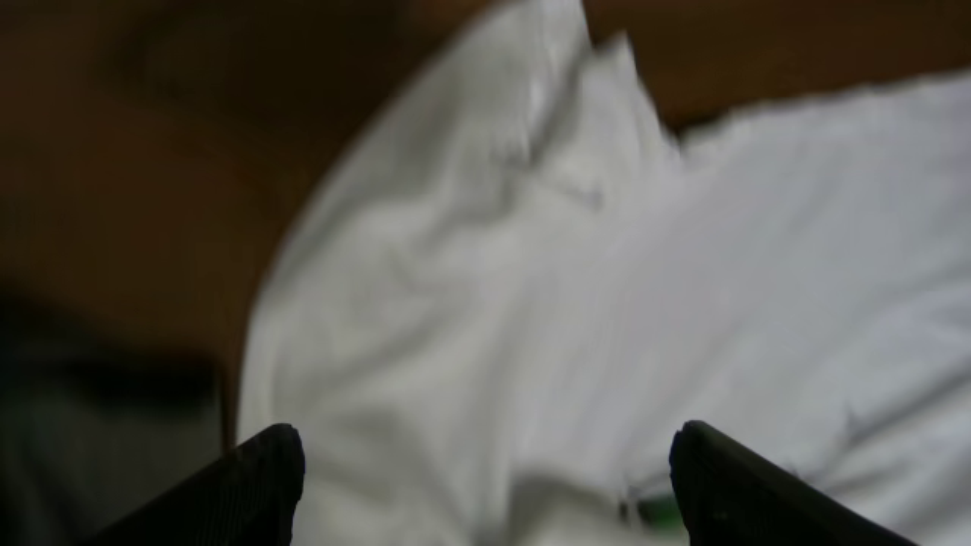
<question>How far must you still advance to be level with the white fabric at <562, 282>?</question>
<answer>6.3 in ahead.</answer>
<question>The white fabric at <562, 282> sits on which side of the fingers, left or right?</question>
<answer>Pretty sure it's right.</answer>
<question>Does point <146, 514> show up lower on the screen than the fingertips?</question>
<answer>Yes.</answer>
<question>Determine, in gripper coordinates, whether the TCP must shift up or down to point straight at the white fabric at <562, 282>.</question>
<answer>Move down.</answer>
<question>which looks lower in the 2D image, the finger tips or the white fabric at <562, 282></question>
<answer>In the 2D image, the finger tips appear lower than the white fabric at <562, 282>.</answer>
